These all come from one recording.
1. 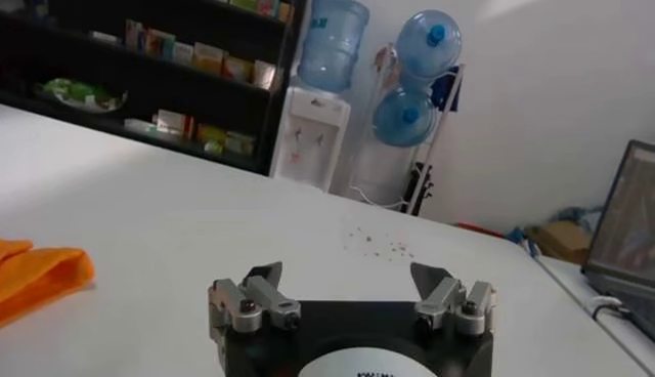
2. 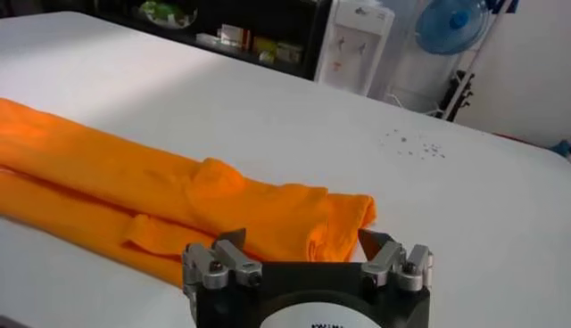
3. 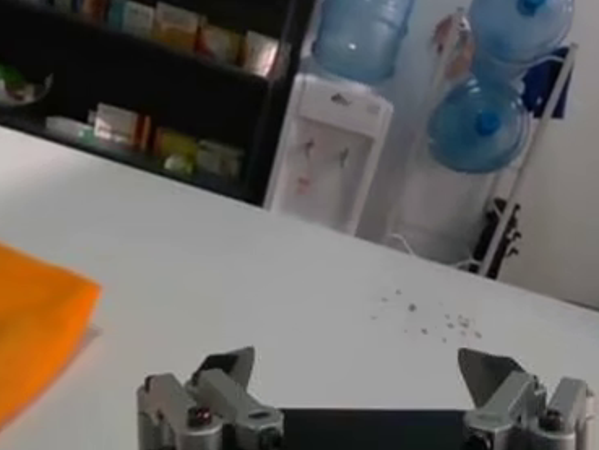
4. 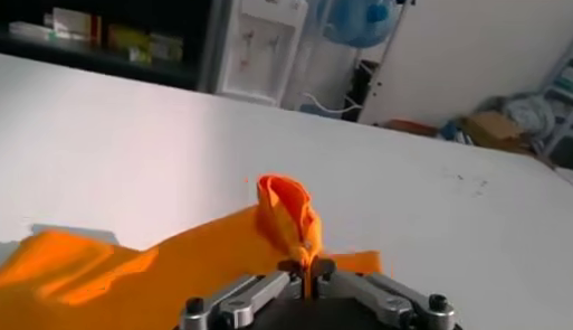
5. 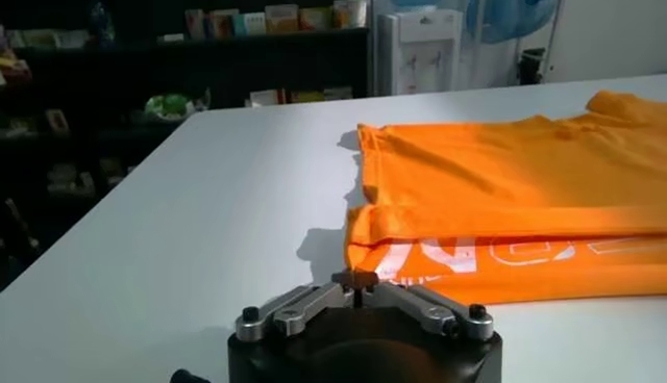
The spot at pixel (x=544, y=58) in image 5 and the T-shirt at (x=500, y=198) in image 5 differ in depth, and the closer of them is the T-shirt at (x=500, y=198) in image 5.
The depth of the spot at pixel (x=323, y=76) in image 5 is 1.80 m.
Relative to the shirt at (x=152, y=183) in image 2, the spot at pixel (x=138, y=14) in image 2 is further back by 1.52 m.
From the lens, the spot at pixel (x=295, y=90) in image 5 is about 1.83 m away.
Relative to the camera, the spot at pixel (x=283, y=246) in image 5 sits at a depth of 0.27 m.
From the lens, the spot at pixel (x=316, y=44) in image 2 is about 1.69 m away.
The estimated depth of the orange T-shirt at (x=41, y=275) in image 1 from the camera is 0.26 m.
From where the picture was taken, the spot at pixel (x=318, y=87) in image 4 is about 2.10 m away.
